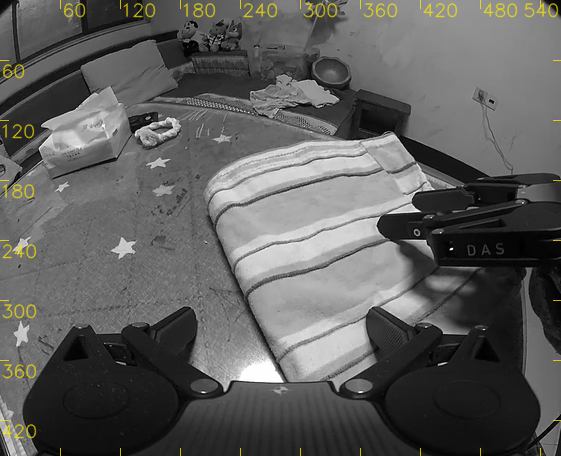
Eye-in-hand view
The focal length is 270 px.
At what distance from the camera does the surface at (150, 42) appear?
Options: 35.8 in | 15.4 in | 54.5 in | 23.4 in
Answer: 54.5 in
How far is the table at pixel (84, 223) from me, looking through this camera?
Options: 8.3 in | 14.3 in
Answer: 8.3 in
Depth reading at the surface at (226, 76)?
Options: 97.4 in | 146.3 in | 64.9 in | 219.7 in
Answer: 64.9 in
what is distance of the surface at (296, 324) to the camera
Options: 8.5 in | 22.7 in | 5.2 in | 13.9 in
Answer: 5.2 in
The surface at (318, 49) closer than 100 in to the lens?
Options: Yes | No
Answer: Yes
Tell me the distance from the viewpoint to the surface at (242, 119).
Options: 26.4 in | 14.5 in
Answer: 14.5 in
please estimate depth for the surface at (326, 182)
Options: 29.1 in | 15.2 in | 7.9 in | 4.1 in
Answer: 7.9 in
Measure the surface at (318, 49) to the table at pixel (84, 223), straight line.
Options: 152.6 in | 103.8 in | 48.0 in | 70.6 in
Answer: 70.6 in
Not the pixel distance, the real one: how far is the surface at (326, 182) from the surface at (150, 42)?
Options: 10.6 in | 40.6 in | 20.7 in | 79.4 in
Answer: 79.4 in
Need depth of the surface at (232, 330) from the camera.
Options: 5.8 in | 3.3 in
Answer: 5.8 in
